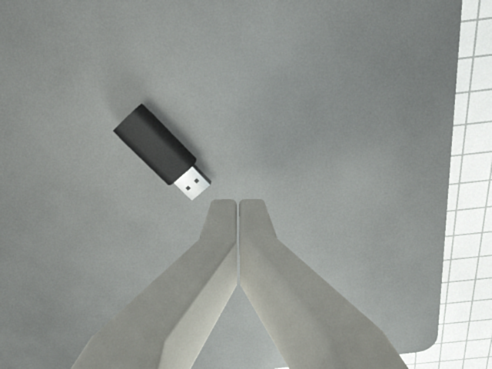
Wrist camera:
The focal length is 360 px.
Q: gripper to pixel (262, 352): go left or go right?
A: Right
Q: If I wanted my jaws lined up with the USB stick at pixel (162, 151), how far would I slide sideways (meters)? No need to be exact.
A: 0.03 m left
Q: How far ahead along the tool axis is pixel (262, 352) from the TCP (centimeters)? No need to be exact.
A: About 4 cm
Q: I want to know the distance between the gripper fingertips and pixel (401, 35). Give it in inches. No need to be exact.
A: About 4 in
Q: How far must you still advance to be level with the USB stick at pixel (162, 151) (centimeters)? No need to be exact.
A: About 4 cm
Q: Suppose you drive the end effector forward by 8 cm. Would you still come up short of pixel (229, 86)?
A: No
